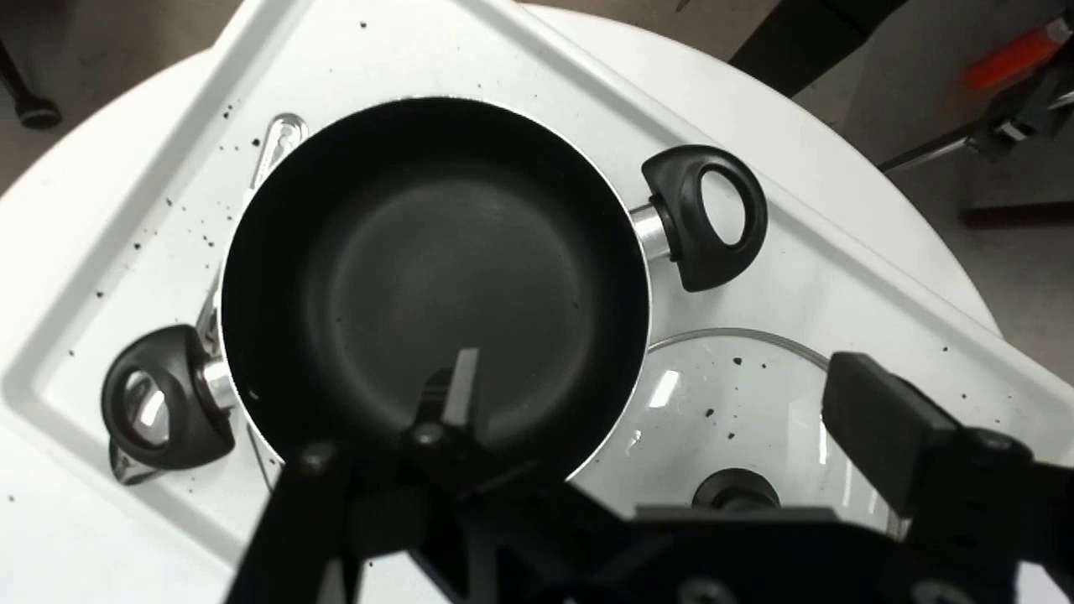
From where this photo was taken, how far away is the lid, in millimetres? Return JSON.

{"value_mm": 458}

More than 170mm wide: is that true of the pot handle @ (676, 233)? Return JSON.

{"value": false}

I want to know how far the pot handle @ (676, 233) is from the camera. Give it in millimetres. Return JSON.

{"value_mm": 359}

